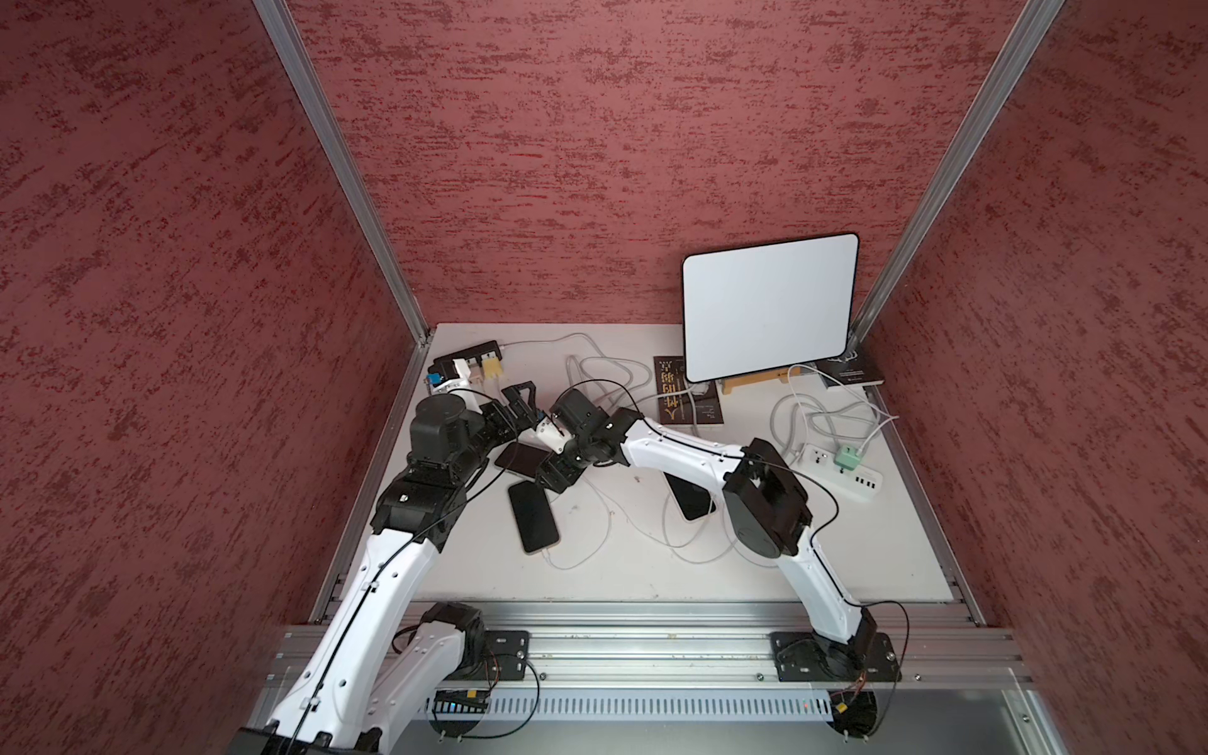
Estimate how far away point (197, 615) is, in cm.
60.4
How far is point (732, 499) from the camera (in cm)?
54.3
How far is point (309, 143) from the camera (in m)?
0.836
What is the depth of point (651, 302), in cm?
120.3
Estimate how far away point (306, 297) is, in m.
0.817
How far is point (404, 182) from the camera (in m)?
0.949
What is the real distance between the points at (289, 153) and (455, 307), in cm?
50.1
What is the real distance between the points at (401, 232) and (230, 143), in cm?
39.7
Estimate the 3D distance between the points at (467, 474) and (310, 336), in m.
0.477
